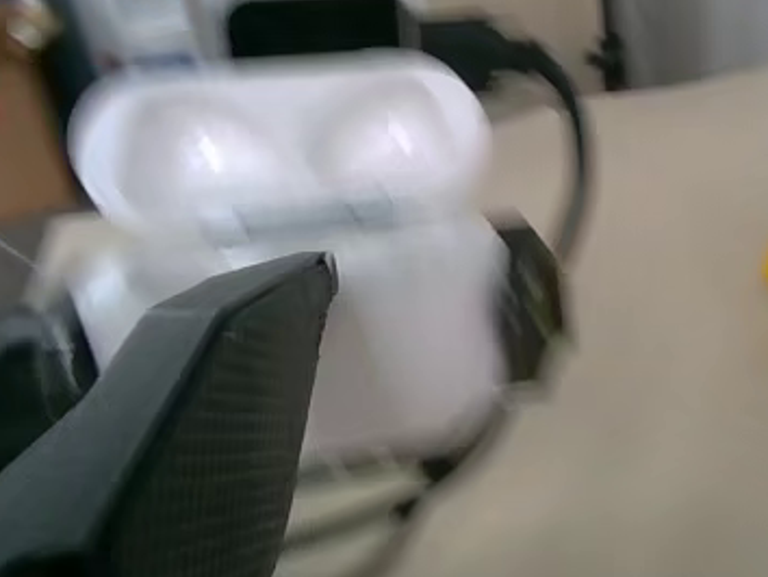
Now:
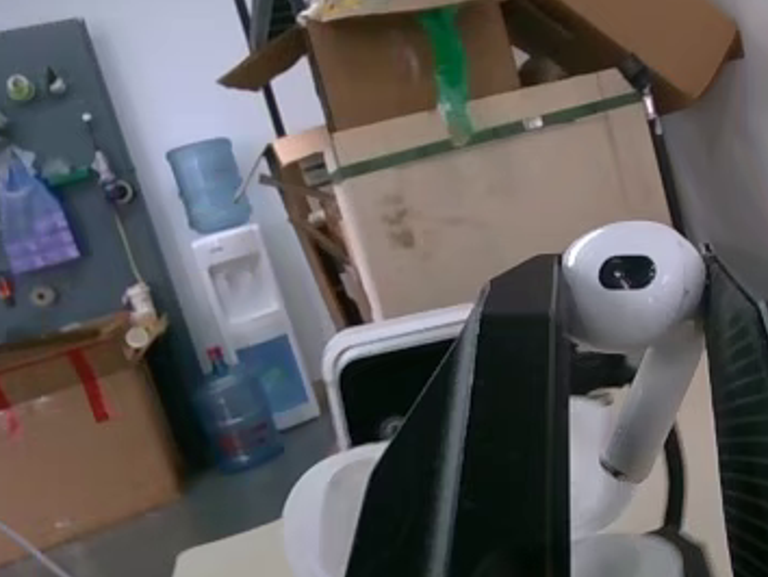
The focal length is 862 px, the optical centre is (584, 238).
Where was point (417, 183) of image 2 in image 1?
out of view
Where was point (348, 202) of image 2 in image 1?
out of view
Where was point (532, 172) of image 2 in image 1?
out of view
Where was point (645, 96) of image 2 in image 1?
out of view
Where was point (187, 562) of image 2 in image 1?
[68, 232]
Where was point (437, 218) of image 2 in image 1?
out of view
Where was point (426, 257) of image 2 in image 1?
out of view
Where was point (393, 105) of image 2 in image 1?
out of view
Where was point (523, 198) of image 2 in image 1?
out of view
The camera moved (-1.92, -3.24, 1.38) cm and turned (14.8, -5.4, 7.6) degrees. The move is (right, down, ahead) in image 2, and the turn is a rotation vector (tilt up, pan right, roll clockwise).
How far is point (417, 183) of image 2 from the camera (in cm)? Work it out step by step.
Same point in image 1: out of view, so can't triangulate
Depth by eye ≈ 99.1 cm
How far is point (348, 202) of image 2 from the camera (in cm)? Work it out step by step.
Same point in image 1: out of view, so can't triangulate
Depth by eye ≈ 97.3 cm
